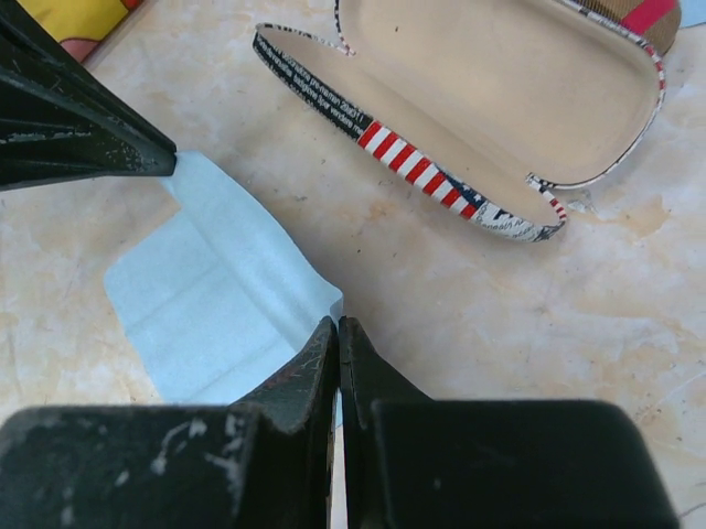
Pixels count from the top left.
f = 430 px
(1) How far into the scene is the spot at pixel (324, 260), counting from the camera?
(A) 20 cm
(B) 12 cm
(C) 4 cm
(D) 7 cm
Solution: (A)
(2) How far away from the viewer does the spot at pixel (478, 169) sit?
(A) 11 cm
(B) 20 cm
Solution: (B)
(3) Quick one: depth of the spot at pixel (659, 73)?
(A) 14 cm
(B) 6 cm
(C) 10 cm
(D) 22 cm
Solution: (A)
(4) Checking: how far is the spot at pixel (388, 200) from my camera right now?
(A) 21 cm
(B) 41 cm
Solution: (A)
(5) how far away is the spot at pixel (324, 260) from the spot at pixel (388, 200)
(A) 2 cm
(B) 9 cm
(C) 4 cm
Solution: (C)
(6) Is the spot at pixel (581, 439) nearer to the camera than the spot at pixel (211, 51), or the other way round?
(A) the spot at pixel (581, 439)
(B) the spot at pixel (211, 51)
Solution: (A)
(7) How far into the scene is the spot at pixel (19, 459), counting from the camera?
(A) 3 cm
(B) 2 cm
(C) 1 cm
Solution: (A)
